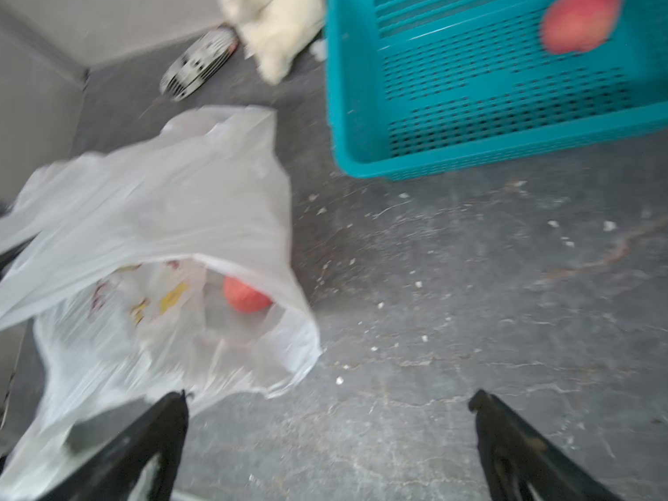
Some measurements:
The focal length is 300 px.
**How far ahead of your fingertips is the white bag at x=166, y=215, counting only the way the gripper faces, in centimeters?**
Roughly 14.9 cm ahead of the tips.

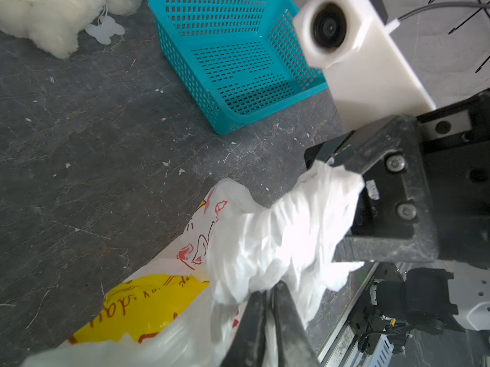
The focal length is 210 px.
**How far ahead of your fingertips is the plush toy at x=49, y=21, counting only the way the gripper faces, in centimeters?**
Roughly 25.3 cm ahead of the tips.

